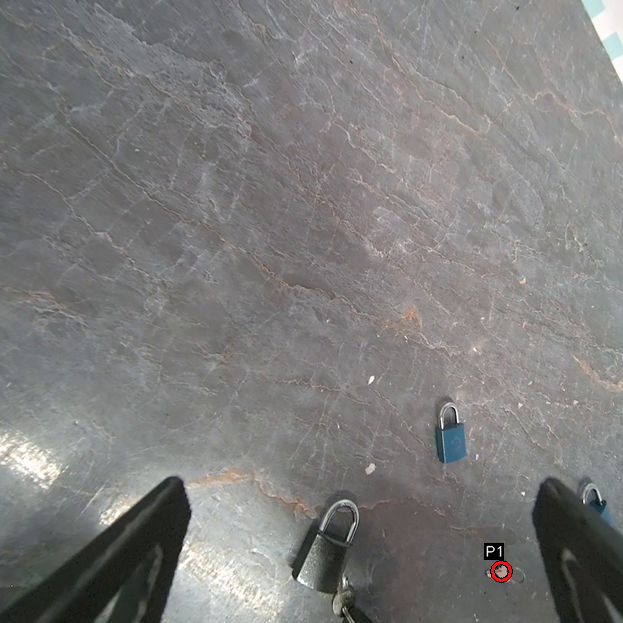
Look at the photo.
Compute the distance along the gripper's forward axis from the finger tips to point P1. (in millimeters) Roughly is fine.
Roughly 112 millimeters ahead of the tips.
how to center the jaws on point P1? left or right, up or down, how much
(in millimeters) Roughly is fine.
Shift 128 millimeters to the right and 250 millimeters down.
